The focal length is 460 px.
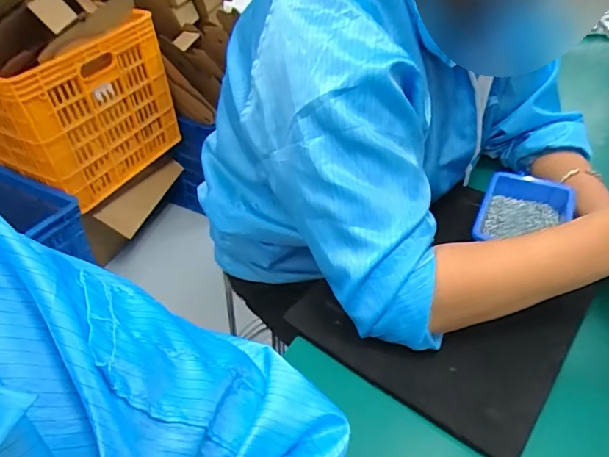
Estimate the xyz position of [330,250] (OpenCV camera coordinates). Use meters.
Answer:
(0.025, 0.021, 0.439)

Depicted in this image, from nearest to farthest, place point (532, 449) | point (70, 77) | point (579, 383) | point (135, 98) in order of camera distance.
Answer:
1. point (532, 449)
2. point (579, 383)
3. point (70, 77)
4. point (135, 98)

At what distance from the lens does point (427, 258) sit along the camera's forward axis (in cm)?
41.8

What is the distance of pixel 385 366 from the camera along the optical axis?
17.38 inches

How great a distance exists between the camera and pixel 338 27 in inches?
16.69

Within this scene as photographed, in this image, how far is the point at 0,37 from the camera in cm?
110.2

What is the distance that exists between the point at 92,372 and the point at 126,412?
0.092ft

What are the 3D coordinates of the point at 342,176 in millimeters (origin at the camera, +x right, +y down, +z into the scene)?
(35, -48, 424)

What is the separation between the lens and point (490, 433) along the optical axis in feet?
1.282

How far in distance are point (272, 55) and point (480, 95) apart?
0.812ft

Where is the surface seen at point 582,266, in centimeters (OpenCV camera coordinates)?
(24.4, 3.3, 39.9)

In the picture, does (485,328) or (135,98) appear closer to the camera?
(485,328)

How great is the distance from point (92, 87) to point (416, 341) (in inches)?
43.80

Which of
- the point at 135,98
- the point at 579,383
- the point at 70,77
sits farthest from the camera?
the point at 135,98

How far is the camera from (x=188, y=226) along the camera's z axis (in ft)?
5.856

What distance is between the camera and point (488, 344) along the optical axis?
1.466ft

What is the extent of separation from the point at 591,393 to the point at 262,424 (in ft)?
1.050

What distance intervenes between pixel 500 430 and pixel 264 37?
1.439ft

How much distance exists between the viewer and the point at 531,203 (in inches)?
22.91

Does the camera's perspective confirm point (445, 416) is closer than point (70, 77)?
Yes

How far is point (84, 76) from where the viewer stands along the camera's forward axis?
1.170 meters

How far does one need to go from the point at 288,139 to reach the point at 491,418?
1.036ft
